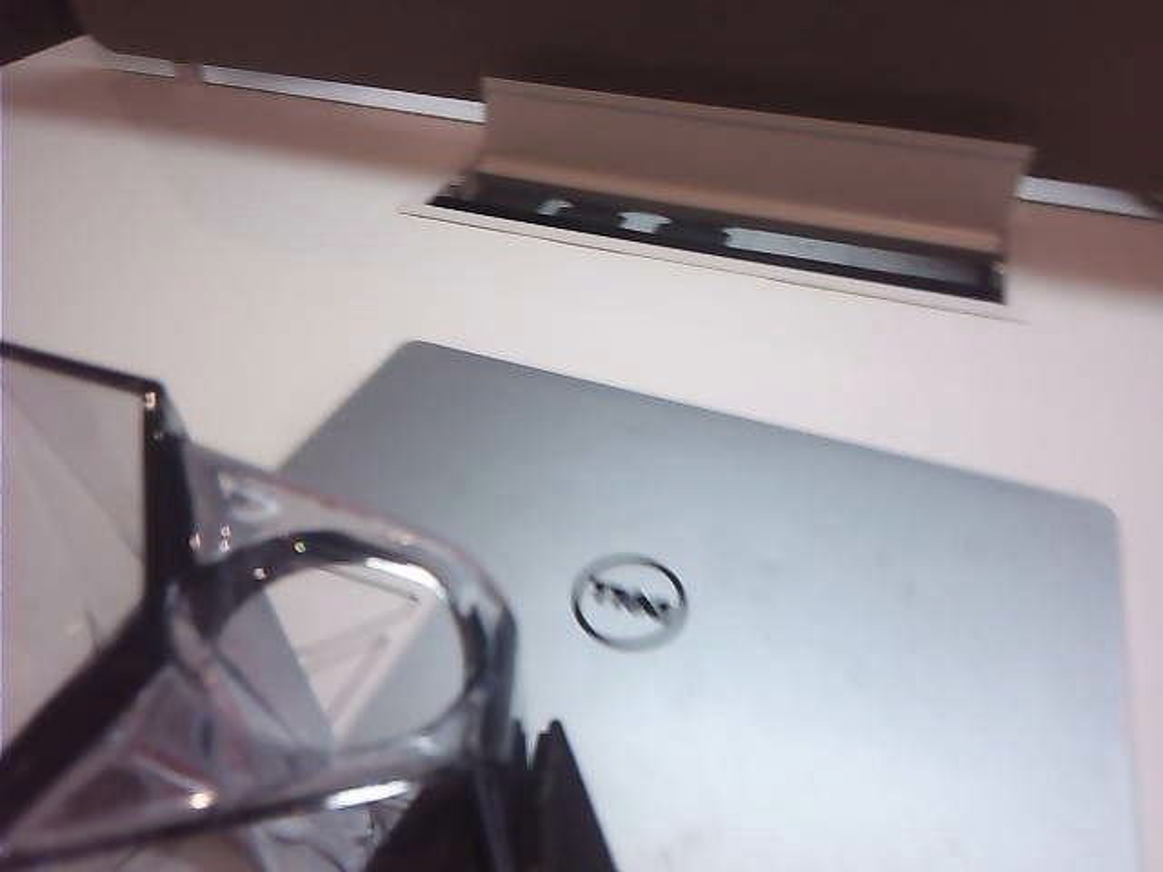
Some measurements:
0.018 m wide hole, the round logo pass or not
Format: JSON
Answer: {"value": false}
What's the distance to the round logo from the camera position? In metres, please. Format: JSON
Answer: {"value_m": 0.292}
